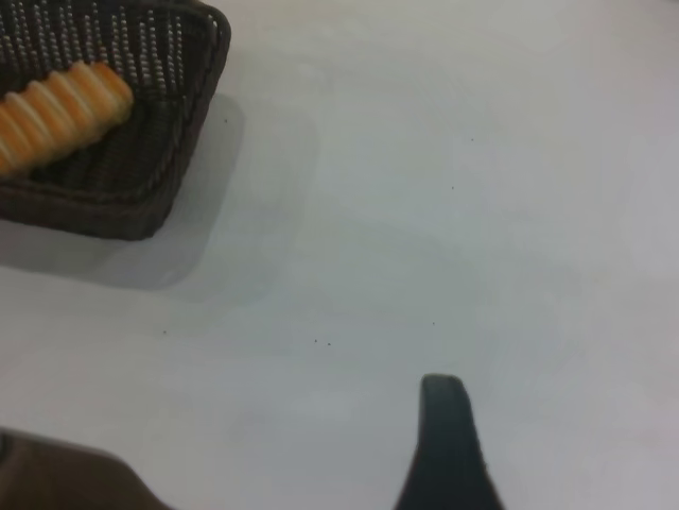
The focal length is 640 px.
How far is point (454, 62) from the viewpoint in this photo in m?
0.61

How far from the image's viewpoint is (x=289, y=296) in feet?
1.56

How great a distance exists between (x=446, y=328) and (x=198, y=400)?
0.18m

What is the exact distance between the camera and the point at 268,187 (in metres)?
0.53

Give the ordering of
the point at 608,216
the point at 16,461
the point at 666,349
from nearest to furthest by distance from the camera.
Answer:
the point at 16,461, the point at 666,349, the point at 608,216

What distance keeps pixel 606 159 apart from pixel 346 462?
34.5 cm

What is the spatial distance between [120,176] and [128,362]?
153 mm

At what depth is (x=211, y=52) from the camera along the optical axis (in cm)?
46.3

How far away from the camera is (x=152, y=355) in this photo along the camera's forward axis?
44.6 centimetres

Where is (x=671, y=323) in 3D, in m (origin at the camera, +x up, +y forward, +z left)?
(-0.047, 0.483, -0.250)

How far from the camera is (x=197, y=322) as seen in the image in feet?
1.51

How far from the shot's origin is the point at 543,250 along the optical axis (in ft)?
1.67

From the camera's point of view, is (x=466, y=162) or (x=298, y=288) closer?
(x=298, y=288)

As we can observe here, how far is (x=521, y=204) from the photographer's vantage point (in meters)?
0.53

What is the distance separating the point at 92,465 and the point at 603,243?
406 mm

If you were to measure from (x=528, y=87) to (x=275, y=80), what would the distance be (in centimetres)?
23.3

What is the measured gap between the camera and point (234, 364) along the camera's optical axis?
1.464ft

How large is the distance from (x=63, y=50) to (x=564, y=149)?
43.2 centimetres

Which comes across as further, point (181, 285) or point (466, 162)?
point (466, 162)

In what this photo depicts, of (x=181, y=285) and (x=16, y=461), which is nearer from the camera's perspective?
(x=16, y=461)

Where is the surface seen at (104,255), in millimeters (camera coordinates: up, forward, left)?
(4, 484, 171)

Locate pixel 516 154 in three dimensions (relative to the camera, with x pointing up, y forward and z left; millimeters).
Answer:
(91, 559, -157)

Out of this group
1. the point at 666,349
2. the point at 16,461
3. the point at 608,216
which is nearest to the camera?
the point at 16,461
